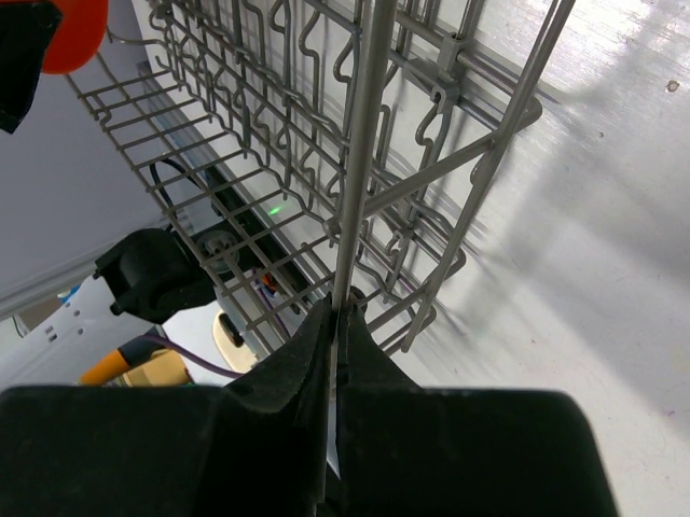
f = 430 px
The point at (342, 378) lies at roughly 81mm from the camera.
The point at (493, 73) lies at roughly 150mm from the camera.
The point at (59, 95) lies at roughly 531mm from the camera.
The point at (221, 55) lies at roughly 324mm from the camera.
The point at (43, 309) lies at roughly 676mm from the camera.
